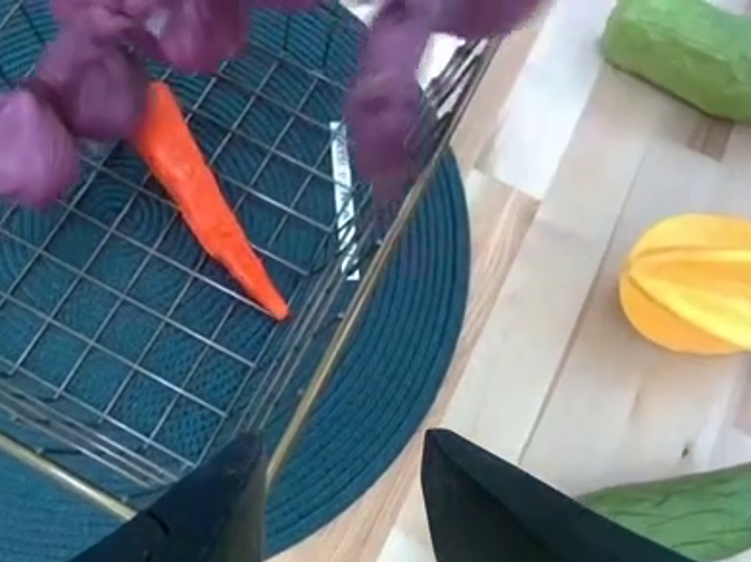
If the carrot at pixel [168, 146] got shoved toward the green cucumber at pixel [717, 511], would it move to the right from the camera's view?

yes

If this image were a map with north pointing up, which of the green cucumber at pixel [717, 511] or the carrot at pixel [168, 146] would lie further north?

the carrot

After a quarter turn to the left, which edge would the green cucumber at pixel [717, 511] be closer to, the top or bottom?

top

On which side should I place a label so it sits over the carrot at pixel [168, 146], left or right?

left

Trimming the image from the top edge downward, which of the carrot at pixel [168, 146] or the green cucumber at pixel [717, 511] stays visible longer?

the green cucumber

